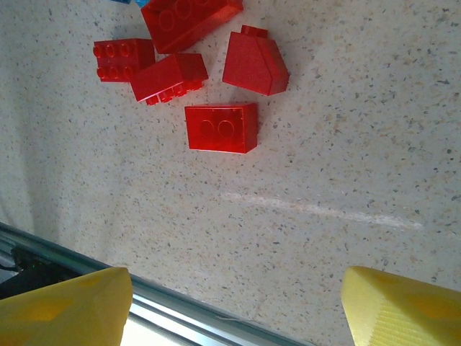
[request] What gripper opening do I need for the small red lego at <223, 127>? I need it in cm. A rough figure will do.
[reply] ~3 cm.
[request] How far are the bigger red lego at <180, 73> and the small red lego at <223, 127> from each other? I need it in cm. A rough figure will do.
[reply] ~5 cm.
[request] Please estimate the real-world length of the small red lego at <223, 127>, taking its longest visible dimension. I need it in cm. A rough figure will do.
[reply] ~5 cm.
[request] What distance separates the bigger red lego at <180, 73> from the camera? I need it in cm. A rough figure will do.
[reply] ~19 cm.
